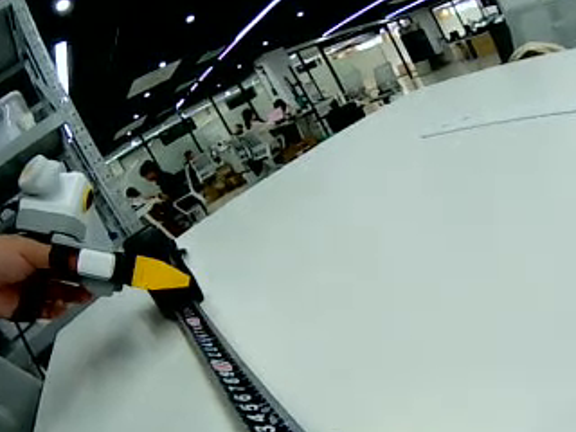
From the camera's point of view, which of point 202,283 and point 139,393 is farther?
point 202,283

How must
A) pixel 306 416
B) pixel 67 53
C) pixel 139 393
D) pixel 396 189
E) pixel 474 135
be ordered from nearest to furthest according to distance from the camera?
pixel 306 416, pixel 139 393, pixel 396 189, pixel 474 135, pixel 67 53

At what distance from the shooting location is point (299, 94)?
5.523 meters

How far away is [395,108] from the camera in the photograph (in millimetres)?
921

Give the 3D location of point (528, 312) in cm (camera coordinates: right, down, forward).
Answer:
(10.0, 3.7, 13.2)

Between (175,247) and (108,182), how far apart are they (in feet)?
2.868

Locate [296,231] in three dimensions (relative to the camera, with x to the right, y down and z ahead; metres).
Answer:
(0.008, 0.015, 0.387)

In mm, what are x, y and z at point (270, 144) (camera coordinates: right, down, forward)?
(-231, -960, 5066)

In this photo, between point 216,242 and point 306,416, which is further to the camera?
point 216,242

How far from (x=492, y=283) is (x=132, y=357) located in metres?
0.293

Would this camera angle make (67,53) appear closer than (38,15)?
No

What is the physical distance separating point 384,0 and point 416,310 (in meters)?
6.204

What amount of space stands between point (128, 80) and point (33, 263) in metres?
5.533

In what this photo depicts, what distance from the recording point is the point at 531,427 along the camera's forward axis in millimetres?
87

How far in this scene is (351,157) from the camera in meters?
0.593

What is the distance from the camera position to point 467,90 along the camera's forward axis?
67.9 centimetres

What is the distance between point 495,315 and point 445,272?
0.051 meters

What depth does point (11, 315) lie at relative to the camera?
0.289m

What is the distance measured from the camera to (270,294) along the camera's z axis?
27.9 centimetres

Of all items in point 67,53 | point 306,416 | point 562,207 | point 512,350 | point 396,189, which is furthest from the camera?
point 67,53

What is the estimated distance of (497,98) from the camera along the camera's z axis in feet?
1.669

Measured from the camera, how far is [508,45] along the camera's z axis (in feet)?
13.961

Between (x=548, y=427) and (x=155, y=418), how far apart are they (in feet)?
0.678
